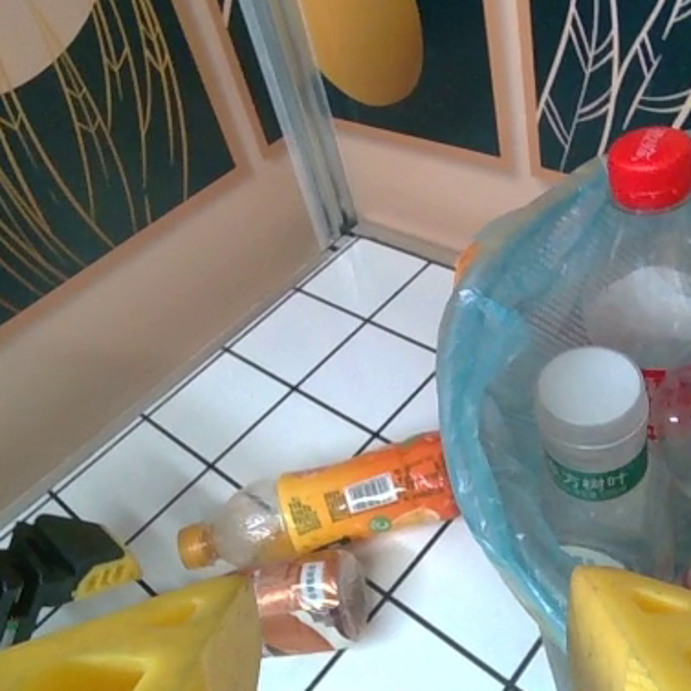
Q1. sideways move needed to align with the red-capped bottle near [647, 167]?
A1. 85 millimeters right

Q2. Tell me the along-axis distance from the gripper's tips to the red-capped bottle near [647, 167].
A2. 181 millimeters

